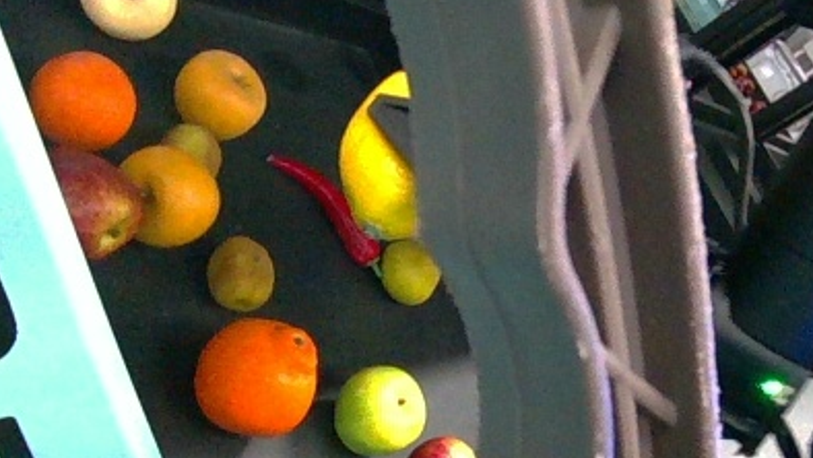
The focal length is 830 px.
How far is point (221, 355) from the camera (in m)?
0.62
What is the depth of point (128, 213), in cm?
59.4
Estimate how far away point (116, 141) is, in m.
0.70
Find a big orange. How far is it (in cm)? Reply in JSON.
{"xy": [254, 378], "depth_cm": 61.1}
